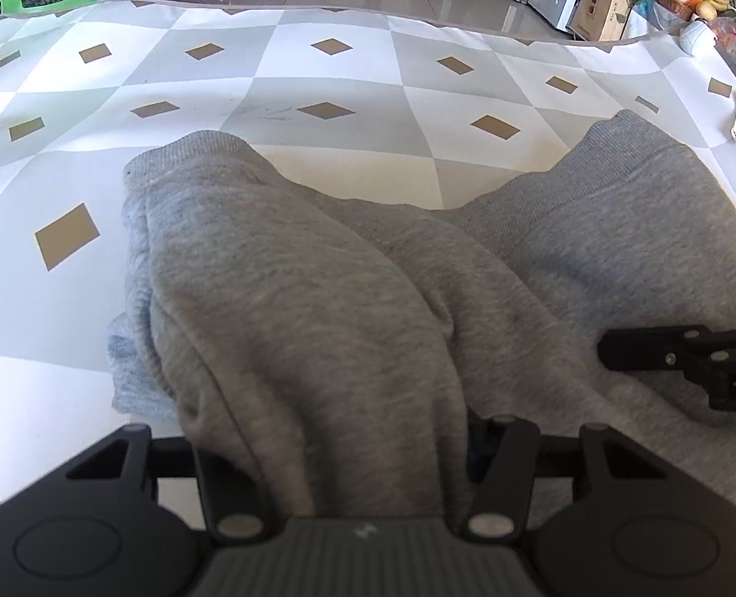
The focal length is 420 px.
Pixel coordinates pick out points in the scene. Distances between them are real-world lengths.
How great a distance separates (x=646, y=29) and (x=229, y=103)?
1.78 m

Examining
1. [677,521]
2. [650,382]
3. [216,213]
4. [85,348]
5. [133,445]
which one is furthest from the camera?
[85,348]

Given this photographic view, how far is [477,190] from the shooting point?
11.97 inches

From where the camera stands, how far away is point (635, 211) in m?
0.17

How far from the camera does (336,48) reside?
489 mm

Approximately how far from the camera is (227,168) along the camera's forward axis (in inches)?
4.96

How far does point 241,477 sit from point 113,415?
145mm

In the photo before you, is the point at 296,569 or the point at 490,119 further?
the point at 490,119

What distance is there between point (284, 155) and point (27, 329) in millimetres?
215

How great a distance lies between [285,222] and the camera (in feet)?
0.36

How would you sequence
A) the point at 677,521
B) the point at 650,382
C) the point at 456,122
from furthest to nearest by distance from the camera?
the point at 456,122
the point at 650,382
the point at 677,521

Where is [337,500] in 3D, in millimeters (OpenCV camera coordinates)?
(-7, 43, 84)

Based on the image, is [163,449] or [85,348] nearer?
[163,449]

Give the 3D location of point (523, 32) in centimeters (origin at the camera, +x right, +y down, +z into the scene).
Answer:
(75.2, -128.4, 164.9)

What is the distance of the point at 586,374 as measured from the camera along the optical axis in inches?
6.02

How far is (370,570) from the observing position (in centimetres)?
5.0

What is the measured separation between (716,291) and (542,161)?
0.25m

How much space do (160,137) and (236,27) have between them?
1.182 ft

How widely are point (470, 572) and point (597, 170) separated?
20.7 centimetres

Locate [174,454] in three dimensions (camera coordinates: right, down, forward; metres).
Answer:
(-0.042, 0.034, 0.081)

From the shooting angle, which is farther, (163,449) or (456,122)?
(456,122)

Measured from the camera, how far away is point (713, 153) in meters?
0.48

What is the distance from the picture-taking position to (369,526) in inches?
2.31
